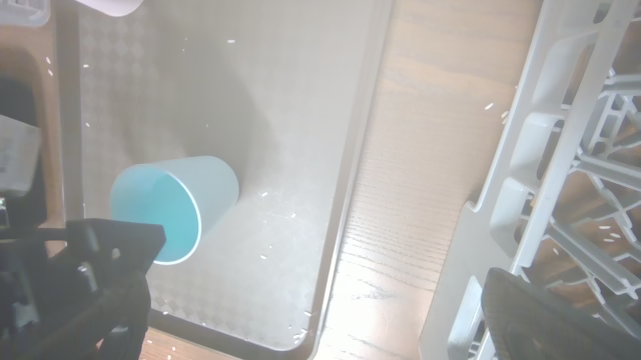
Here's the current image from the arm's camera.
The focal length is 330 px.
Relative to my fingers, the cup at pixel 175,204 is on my left.
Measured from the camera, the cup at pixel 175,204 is 28.2 centimetres away.
